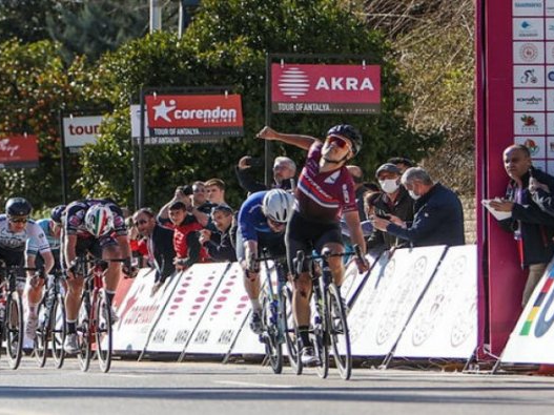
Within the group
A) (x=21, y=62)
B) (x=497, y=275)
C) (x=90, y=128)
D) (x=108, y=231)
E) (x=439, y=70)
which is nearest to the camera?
(x=497, y=275)

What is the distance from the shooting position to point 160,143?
29.7 m

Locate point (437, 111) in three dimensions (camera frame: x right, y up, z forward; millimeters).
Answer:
(2641, 1571, 33072)

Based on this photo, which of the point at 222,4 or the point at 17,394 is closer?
the point at 17,394

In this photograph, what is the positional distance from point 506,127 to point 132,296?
869 centimetres

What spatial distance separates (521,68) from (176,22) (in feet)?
161

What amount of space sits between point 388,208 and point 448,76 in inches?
497

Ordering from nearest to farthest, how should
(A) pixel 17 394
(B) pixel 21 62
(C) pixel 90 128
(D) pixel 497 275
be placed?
(A) pixel 17 394 < (D) pixel 497 275 < (C) pixel 90 128 < (B) pixel 21 62

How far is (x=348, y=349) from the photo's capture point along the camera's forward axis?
48.0 feet

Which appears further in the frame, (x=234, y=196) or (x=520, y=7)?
(x=234, y=196)

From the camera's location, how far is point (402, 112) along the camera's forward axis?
34077 mm

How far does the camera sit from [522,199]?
16.4 meters

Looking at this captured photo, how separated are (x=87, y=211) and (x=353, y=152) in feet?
16.3

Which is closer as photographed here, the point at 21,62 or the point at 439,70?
the point at 439,70

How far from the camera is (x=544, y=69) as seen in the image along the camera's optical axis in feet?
55.5

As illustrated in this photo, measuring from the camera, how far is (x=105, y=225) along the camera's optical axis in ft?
64.2

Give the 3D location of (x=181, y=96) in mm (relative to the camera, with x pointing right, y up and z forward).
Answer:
(-1408, 1641, 29685)

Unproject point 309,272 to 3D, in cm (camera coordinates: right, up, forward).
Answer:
(25, -50, 1558)

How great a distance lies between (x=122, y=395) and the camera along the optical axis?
13.0 meters

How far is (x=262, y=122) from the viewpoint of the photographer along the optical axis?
33.8 metres

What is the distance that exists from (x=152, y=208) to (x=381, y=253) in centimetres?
1522

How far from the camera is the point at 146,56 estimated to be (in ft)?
113

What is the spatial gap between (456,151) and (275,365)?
17298 millimetres
